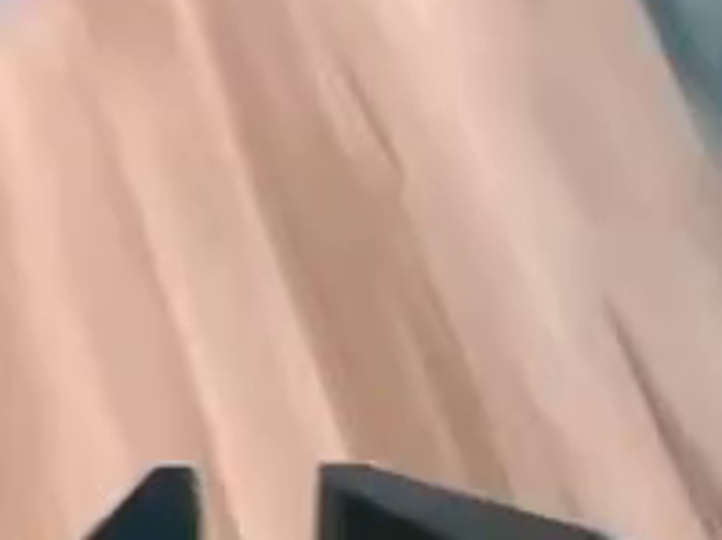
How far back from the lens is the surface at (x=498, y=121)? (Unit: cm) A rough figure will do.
42 cm
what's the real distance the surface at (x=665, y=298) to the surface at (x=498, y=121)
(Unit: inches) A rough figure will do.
3 in
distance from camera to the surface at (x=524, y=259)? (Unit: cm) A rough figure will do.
41 cm
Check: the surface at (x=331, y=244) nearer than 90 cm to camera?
yes
